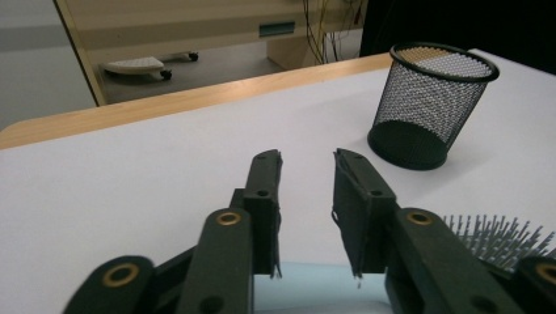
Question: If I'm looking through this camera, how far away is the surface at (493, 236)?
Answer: 21.8 centimeters

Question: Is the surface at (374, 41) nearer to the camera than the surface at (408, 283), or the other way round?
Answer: the surface at (408, 283)

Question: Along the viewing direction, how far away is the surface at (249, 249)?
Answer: 6.3 centimeters

